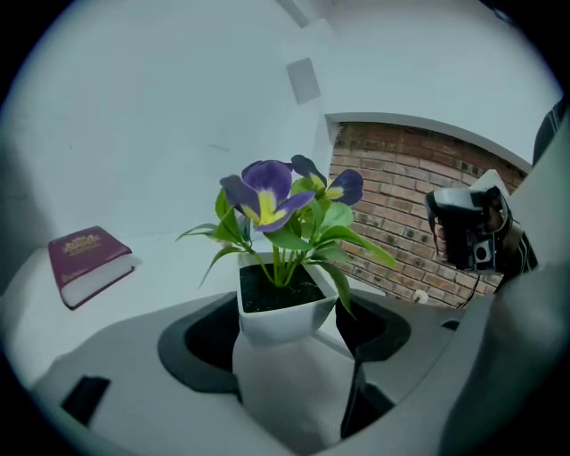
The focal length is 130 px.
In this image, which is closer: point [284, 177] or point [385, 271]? Closer: point [284, 177]
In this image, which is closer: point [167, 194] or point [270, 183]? Closer: point [270, 183]
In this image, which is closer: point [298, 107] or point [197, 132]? Closer: point [197, 132]
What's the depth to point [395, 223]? It's 0.548 meters away.
